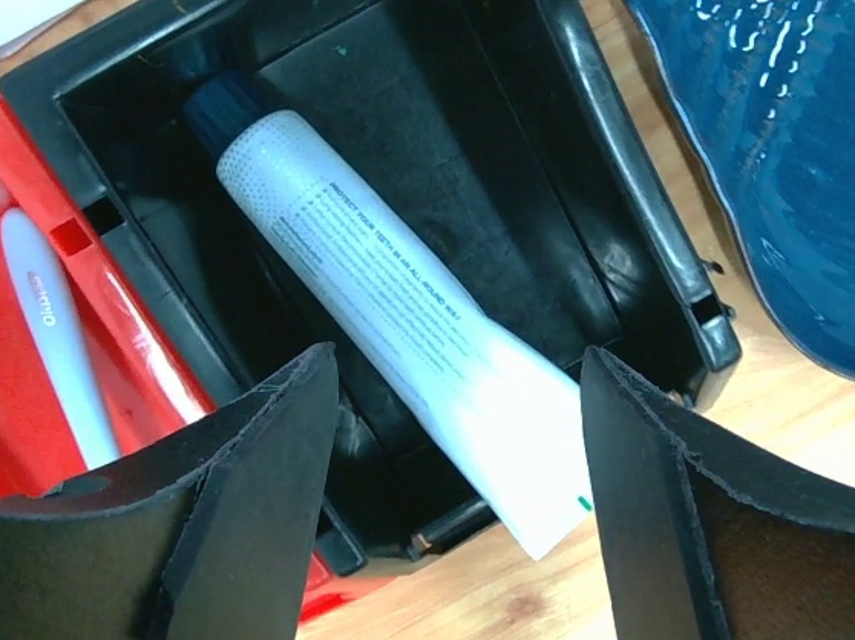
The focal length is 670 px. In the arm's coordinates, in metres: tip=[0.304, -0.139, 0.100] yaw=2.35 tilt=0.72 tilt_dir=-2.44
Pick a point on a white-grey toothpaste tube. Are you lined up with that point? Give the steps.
White-grey toothpaste tube: at (491, 395)
Going straight down, the gripper lands at: (448, 313)
Offset right in the image ~ 0.012 m
Offset up in the image ~ -0.025 m
Image right, in the arm's axes = (cos(yaw), sin(yaw)) = (cos(2.35), sin(2.35)) = (-0.703, 0.711)
Image up, in the arm's axes = (-sin(yaw), cos(yaw)) = (-0.711, -0.703)
Move = offset right * image right + offset up * image up = 0.012 * (-0.703, 0.711) + (-0.025) * (-0.711, -0.703) = (0.009, 0.026) m
New position = tip + move = (0.304, -0.139) + (0.009, 0.026) = (0.313, -0.113) m
Length of the move = sqrt(0.009**2 + 0.026**2) = 0.028 m
Lined up (within 0.02 m)? 0.028 >= 0.02, so no
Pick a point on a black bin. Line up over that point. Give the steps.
Black bin: at (396, 11)
Going straight down, the gripper lands at: (448, 313)
Offset right in the image ~ -0.015 m
Offset up in the image ~ 0.091 m
Image right, in the arm's axes = (cos(yaw), sin(yaw)) = (cos(2.35), sin(2.35)) = (-0.703, 0.711)
Image up, in the arm's axes = (-sin(yaw), cos(yaw)) = (-0.711, -0.703)
Move = offset right * image right + offset up * image up = -0.015 * (-0.703, 0.711) + 0.091 * (-0.711, -0.703) = (-0.054, -0.075) m
New position = tip + move = (0.304, -0.139) + (-0.054, -0.075) = (0.250, -0.214) m
Length of the move = sqrt((-0.054)**2 + (-0.075)**2) = 0.092 m
Lined up before the move (within 0.02 m)? 0.092 >= 0.02, so no
